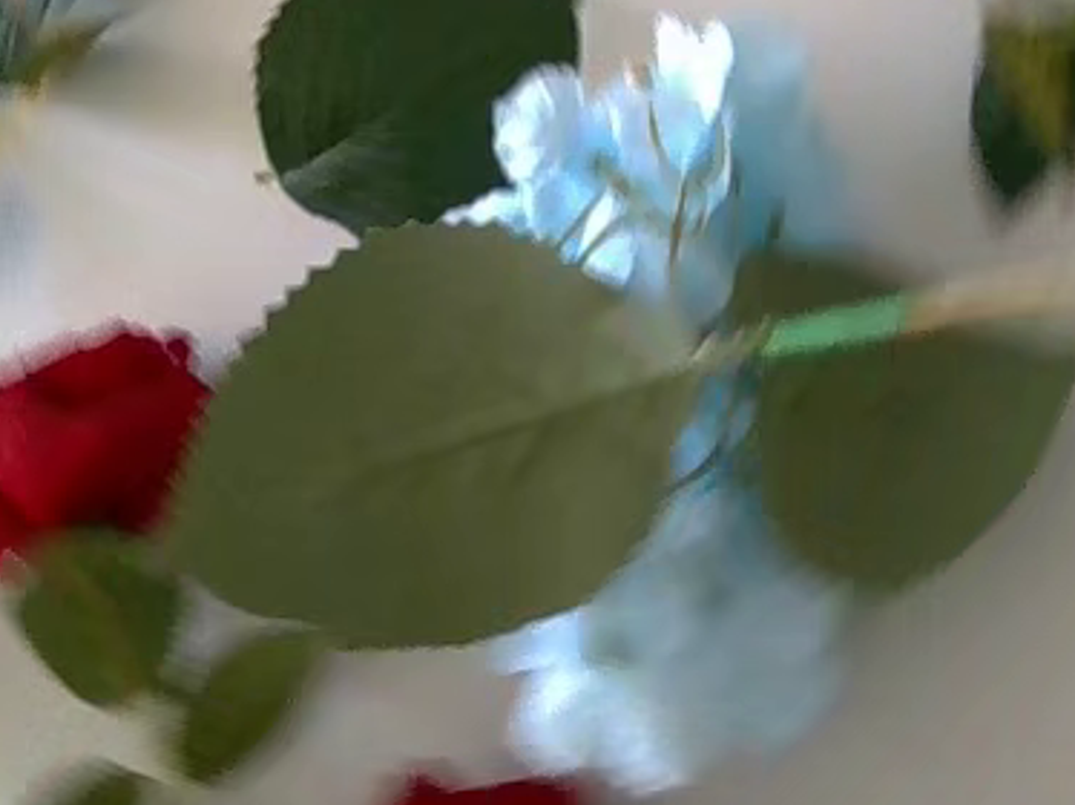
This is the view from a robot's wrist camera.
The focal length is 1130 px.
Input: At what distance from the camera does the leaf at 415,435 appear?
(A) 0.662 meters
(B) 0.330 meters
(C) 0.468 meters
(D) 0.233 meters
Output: (D)
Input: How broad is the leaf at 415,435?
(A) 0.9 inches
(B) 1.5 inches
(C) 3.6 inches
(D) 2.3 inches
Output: (C)
